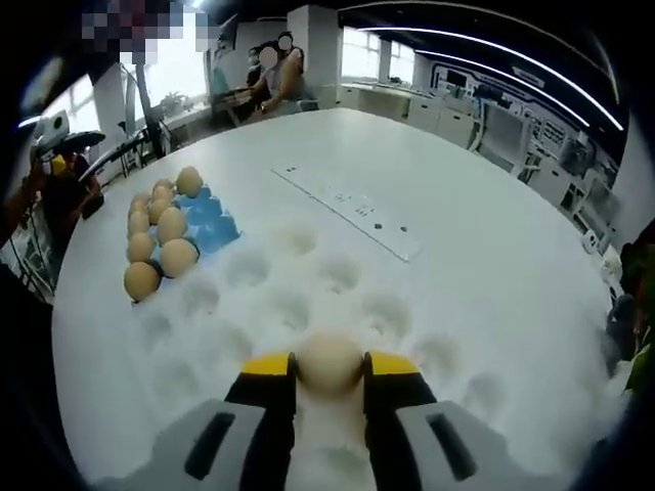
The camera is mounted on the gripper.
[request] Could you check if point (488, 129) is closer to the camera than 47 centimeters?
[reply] No
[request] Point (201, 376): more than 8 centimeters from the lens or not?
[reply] Yes
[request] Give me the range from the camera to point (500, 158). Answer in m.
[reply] 1.119
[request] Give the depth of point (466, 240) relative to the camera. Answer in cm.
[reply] 29.8
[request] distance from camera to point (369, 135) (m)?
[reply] 0.710
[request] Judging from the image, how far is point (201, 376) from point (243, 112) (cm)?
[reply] 229.7
